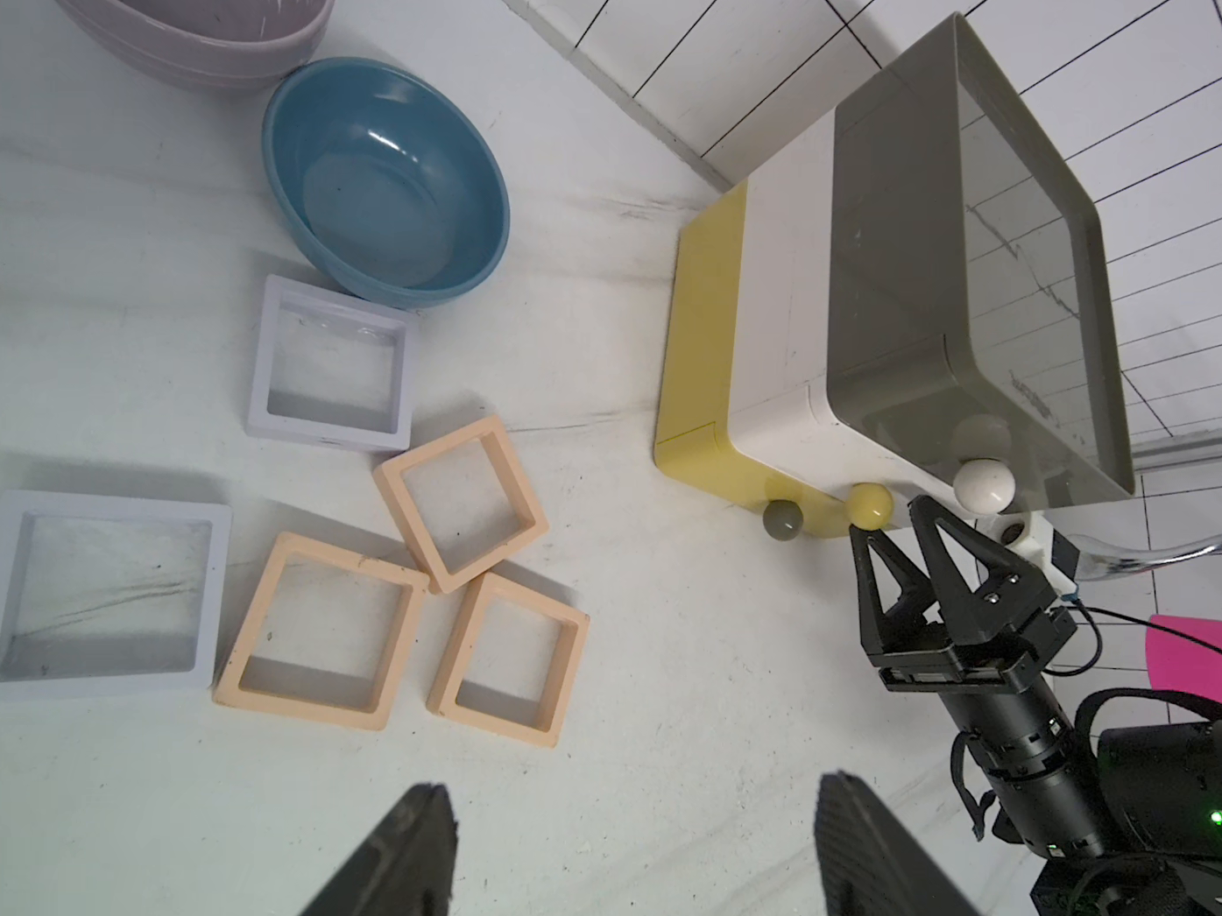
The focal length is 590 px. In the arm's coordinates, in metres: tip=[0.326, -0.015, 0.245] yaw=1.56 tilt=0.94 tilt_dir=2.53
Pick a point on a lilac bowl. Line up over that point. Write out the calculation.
Lilac bowl: at (208, 11)
Where the gripper would land: (312, 691)
Error right in the picture ≈ -0.084 m
Error up in the picture ≈ 0.296 m
Picture right, in the arm's axes = (cos(yaw), sin(yaw)) = (cos(1.56), sin(1.56)) = (0.011, 1.000)
Picture up, in the arm's axes = (-sin(yaw), cos(yaw)) = (-1.000, 0.011)
Move = error right × picture right + error up × picture up = -0.084 × (0.011, 1.000) + 0.296 × (-1.000, 0.011) = (-0.297, -0.081) m
New position = tip + move = (0.326, -0.015) + (-0.297, -0.081) = (0.029, -0.096) m
Distance to move = √((-0.297)² + (-0.081)²) = 0.308 m
Lined up to begin with (within 0.02 m)? 0.308 ≥ 0.02, so no
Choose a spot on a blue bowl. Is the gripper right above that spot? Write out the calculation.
Blue bowl: at (377, 161)
Where the gripper would land: (312, 691)
Error right in the picture ≈ -0.001 m
Error up in the picture ≈ 0.258 m
Picture right, in the arm's axes = (cos(yaw), sin(yaw)) = (cos(1.56), sin(1.56)) = (0.011, 1.000)
Picture up, in the arm's axes = (-sin(yaw), cos(yaw)) = (-1.000, 0.011)
Move = error right × picture right + error up × picture up = -0.001 × (0.011, 1.000) + 0.258 × (-1.000, 0.011) = (-0.258, 0.002) m
New position = tip + move = (0.326, -0.015) + (-0.258, 0.002) = (0.068, -0.013) m
Distance to move = √((-0.258)² + 0.002²) = 0.258 m
Lined up (within 0.02 m)? 0.258 ≥ 0.02, so no
